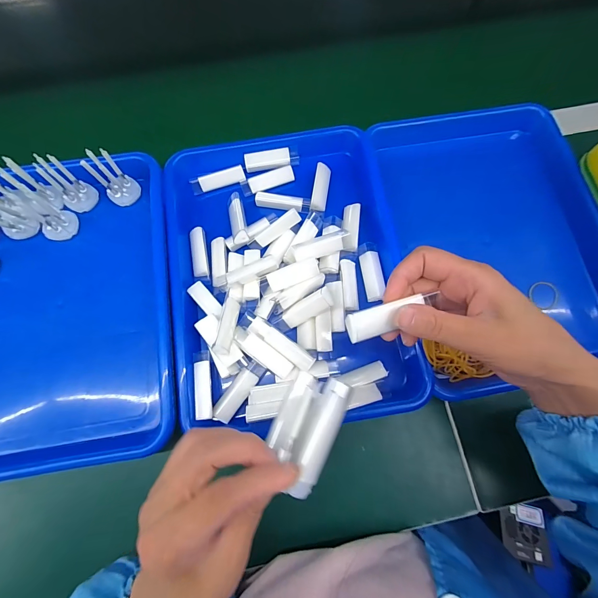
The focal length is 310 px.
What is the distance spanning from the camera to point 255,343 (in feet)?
1.02

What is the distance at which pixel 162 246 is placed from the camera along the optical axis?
0.34m

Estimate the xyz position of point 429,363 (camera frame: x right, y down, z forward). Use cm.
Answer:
(13.0, 6.4, 30.7)

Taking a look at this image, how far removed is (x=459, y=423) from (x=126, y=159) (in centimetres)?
47.0

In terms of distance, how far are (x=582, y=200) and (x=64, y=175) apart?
1.982 feet

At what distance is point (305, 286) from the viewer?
1.093 ft

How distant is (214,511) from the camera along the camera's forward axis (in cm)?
15.9

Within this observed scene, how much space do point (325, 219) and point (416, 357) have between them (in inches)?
7.29

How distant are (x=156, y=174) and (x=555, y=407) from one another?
435 mm

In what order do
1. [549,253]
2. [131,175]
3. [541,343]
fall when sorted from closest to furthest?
[541,343]
[131,175]
[549,253]

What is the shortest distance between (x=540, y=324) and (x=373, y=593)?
0.740 ft

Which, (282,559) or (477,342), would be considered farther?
(282,559)

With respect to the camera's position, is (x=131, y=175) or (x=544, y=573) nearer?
(x=131, y=175)

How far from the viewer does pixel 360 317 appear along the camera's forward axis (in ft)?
0.68

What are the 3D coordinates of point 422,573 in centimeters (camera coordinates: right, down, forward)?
(9.5, 21.1, 23.7)

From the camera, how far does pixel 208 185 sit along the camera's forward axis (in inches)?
14.85

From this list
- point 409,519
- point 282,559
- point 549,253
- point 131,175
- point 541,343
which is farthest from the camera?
point 549,253

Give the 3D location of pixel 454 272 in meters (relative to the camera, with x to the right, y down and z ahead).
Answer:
(0.103, -0.018, 0.204)

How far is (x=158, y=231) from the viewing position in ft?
1.11

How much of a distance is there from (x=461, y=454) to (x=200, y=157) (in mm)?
439

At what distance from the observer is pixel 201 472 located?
6.87 inches

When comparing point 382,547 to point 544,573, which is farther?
point 544,573

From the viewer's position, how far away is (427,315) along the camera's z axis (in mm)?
199
